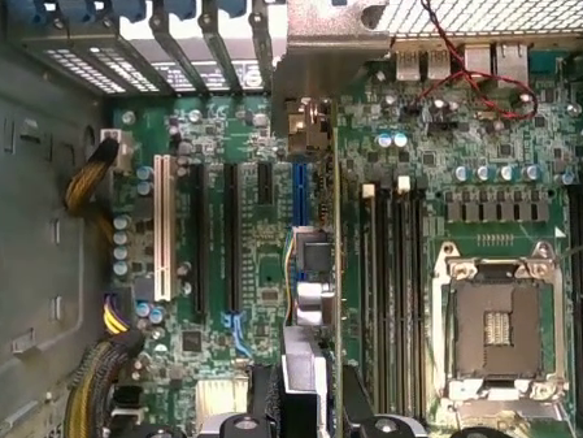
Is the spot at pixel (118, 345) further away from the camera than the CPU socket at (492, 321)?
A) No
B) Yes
A) No
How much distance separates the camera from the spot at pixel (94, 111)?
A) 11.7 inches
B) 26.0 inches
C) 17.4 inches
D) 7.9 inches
A) 11.7 inches
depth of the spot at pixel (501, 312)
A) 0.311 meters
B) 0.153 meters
A) 0.311 meters
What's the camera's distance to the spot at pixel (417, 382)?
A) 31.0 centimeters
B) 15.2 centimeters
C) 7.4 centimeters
A) 31.0 centimeters
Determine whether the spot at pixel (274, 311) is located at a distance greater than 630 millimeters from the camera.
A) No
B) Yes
A) No
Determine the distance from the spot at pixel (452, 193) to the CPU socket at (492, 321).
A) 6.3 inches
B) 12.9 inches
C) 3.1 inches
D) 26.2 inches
C) 3.1 inches
